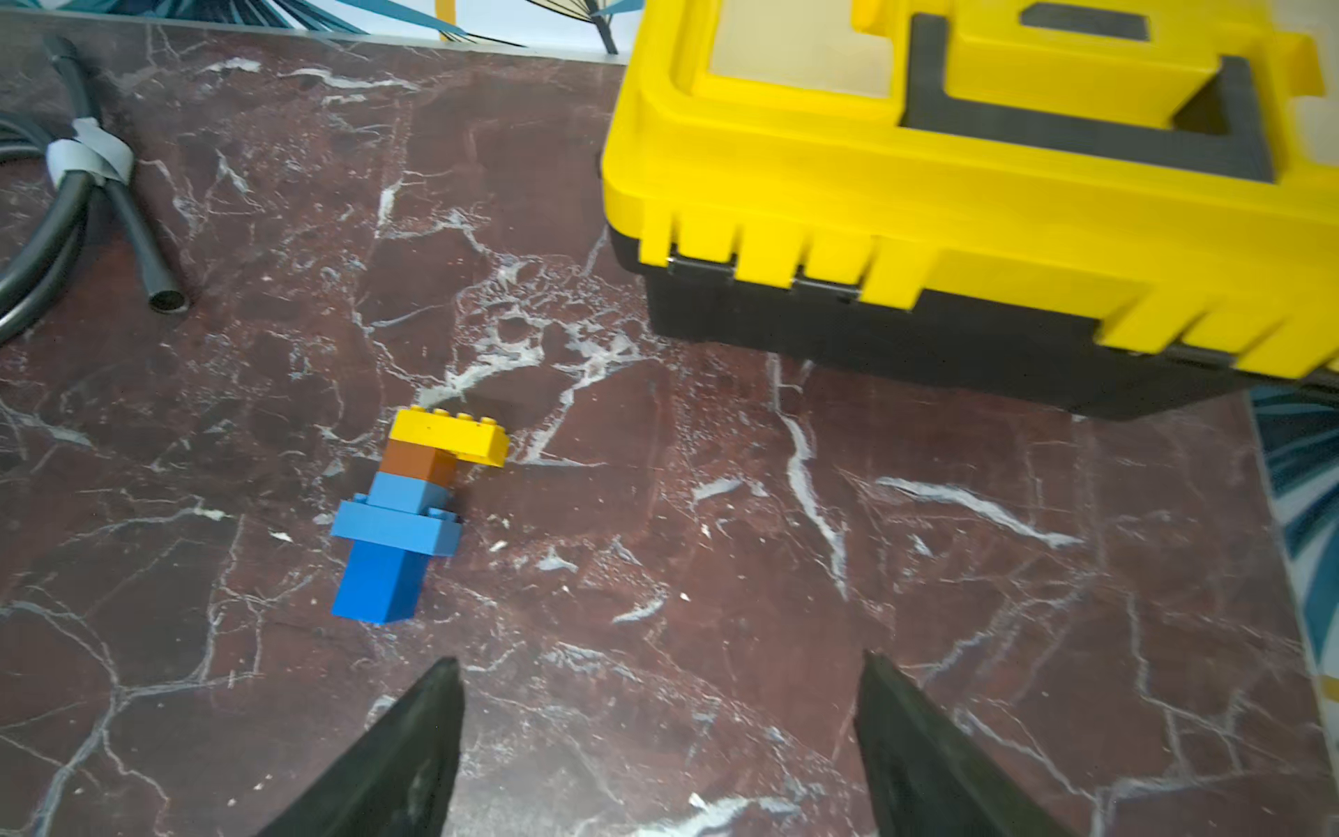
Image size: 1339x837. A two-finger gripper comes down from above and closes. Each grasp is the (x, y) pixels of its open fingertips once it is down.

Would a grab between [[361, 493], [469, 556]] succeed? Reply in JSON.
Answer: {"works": true}

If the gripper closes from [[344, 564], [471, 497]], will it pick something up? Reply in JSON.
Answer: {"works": true}

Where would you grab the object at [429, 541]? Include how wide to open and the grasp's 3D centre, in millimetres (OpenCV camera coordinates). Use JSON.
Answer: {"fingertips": [[351, 621], [461, 506]], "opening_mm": 88, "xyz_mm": [-157, 88, 295]}

